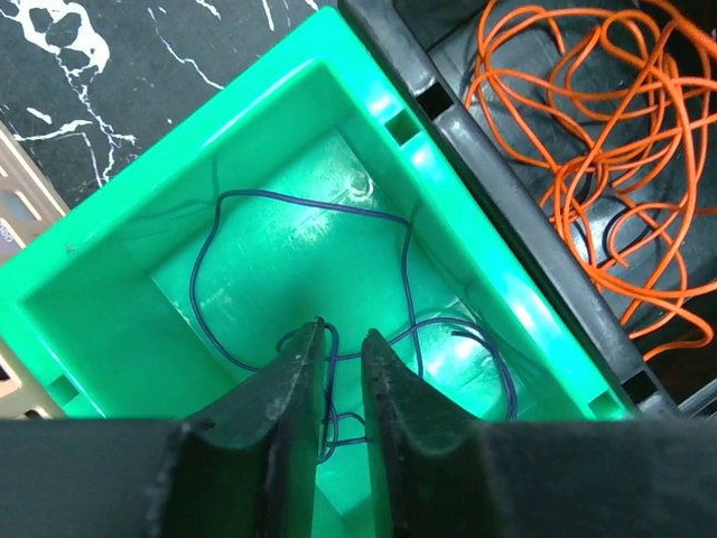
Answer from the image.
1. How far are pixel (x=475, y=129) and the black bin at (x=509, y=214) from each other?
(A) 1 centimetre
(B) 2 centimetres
B
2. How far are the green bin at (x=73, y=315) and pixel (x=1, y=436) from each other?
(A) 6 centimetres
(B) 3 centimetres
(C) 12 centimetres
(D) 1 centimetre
C
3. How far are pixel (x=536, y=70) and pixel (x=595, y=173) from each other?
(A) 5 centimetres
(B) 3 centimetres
A
